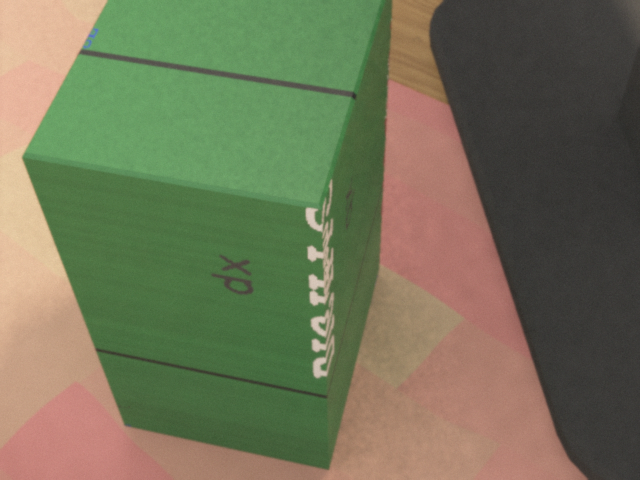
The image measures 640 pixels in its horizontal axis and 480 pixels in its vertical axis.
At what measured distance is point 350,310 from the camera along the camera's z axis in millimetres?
277

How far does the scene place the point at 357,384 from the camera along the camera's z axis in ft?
1.029

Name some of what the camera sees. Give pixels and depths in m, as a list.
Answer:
- box (223, 211): 0.206 m

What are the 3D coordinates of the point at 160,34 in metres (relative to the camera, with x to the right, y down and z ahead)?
(-0.036, -0.046, 0.228)

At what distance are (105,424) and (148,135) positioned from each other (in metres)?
0.128

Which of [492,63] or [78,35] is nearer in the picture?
[492,63]

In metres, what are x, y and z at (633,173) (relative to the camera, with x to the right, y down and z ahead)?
(0.108, -0.023, 0.348)

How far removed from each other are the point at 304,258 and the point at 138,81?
0.053 meters

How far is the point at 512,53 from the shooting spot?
0.385m

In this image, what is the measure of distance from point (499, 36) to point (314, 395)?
0.189 metres

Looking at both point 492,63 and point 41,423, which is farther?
point 492,63

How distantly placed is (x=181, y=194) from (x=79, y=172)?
0.022 metres

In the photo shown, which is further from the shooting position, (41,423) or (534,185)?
(534,185)

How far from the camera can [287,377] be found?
256 millimetres

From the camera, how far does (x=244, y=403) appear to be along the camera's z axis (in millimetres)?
274

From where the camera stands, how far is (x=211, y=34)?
0.747 ft

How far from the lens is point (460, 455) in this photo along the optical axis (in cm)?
29.9

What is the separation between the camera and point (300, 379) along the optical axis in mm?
256
